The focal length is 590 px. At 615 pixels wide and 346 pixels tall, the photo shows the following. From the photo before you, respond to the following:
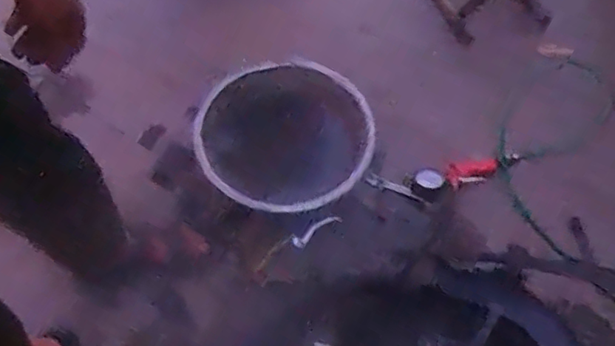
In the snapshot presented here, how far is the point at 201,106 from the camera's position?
4.653 ft

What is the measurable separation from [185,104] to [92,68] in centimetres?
23.4

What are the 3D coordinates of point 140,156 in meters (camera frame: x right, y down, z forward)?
(-0.378, -0.038, 1.322)

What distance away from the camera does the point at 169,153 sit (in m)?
1.340

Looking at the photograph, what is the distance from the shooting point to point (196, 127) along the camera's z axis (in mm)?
1339

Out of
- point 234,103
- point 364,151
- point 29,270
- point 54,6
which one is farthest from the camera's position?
point 234,103

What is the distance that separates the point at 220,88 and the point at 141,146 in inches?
9.83

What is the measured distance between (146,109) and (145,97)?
0.040 metres

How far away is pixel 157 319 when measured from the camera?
3.844ft

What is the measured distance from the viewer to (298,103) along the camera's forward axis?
4.452 ft

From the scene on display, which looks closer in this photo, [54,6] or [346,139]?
[54,6]

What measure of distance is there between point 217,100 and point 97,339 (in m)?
0.604

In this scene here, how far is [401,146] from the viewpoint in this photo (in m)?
1.441

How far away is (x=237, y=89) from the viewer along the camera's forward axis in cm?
142.0

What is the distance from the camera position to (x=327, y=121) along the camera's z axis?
132.1 centimetres

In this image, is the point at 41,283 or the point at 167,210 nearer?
the point at 41,283

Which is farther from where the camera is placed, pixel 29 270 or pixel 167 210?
pixel 167 210

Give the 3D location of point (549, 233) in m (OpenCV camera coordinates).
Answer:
(0.524, 0.132, 1.303)

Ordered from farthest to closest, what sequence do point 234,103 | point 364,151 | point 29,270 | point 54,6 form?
point 234,103, point 364,151, point 29,270, point 54,6

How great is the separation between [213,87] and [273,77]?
0.532ft

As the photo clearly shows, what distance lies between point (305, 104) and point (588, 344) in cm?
75.8

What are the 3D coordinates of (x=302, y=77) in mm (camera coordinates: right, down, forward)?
(-11, -221, 1379)

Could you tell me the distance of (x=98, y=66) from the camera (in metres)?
1.399
